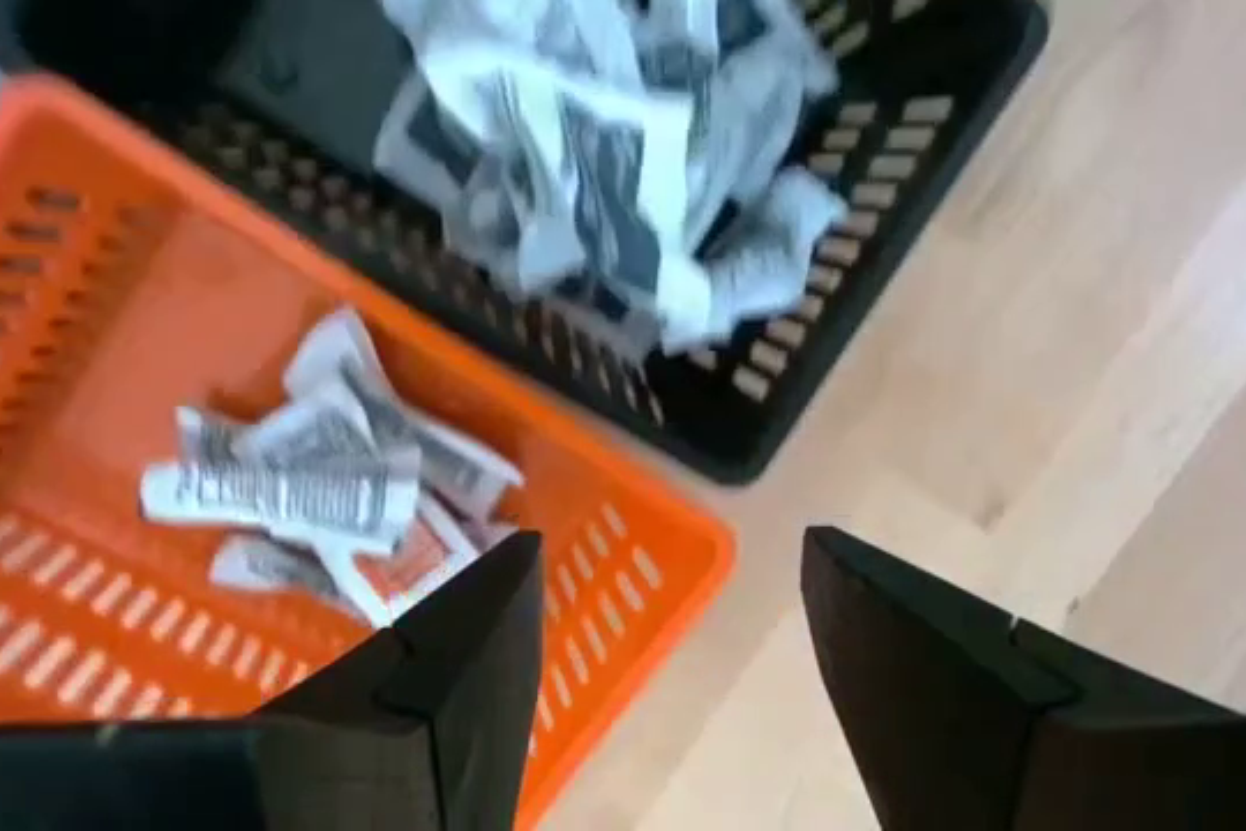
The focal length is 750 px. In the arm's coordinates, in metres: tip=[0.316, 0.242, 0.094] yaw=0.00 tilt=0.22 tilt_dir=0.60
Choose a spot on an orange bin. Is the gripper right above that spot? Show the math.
Orange bin: pixel (109, 347)
Going straight down, the gripper lands at: (617, 479)
Gap right in the image ≈ -0.110 m
Gap up in the image ≈ 0.022 m
Image right, in the arm's axes = (cos(yaw), sin(yaw)) = (cos(0.00), sin(0.00)) = (1.000, 0.000)
Image up, in the arm's axes = (-sin(yaw), cos(yaw)) = (0.000, 1.000)
Move = gap right × image right + gap up × image up = -0.110 × (1.000, 0.000) + 0.022 × (0.000, 1.000) = (-0.110, 0.022) m
Target = tip + move = (0.316, 0.242) + (-0.110, 0.022) = (0.206, 0.264) m
Distance to move = √((-0.110)² + 0.022²) = 0.112 m
Lined up (within 0.02 m)? 0.112 ≥ 0.02, so no
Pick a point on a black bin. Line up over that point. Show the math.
Black bin: pixel (868, 208)
Going straight down, the gripper lands at: (617, 479)
Gap right in the image ≈ 0.056 m
Gap up in the image ≈ 0.052 m
Image right, in the arm's axes = (cos(yaw), sin(yaw)) = (cos(0.00), sin(0.00)) = (1.000, 0.000)
Image up, in the arm's axes = (-sin(yaw), cos(yaw)) = (0.000, 1.000)
Move = gap right × image right + gap up × image up = 0.056 × (1.000, 0.000) + 0.052 × (0.000, 1.000) = (0.056, 0.052) m
Target = tip + move = (0.316, 0.242) + (0.056, 0.052) = (0.372, 0.294) m
Distance to move = √(0.056² + 0.052²) = 0.076 m
Lined up to begin with (within 0.02 m)? 0.076 ≥ 0.02, so no
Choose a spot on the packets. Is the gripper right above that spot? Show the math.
Packets: pixel (328, 472)
Going straight down, the gripper lands at: (617, 479)
Gap right in the image ≈ -0.061 m
Gap up in the image ≈ -0.007 m
Image right, in the arm's axes = (cos(yaw), sin(yaw)) = (cos(0.00), sin(0.00)) = (1.000, 0.000)
Image up, in the arm's axes = (-sin(yaw), cos(yaw)) = (0.000, 1.000)
Move = gap right × image right + gap up × image up = -0.061 × (1.000, 0.000) + (-0.007) × (0.000, 1.000) = (-0.061, -0.007) m
Target = tip + move = (0.316, 0.242) + (-0.061, -0.007) = (0.255, 0.235) m
Distance to move = √((-0.061)² + (-0.007)²) = 0.061 m
Lined up (within 0.02 m)? 0.061 ≥ 0.02, so no
